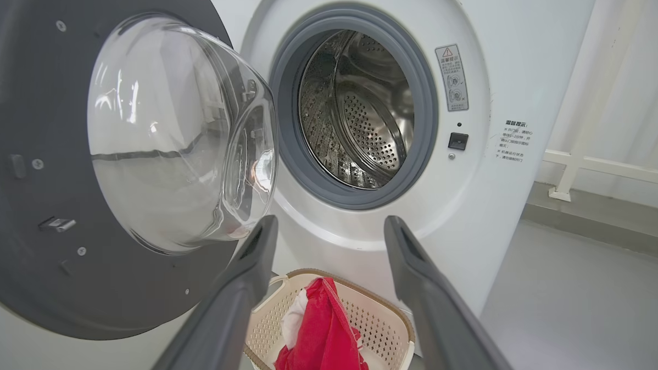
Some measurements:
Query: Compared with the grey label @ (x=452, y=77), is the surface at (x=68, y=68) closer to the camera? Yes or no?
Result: yes
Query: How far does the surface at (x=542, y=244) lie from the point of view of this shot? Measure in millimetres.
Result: 921 mm
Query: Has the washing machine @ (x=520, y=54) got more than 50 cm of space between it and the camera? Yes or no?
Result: no
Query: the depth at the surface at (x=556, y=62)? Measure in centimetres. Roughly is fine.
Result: 27 cm
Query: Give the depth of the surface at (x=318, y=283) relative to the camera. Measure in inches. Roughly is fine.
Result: 19 in
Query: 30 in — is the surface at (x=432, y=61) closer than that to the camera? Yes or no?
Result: yes
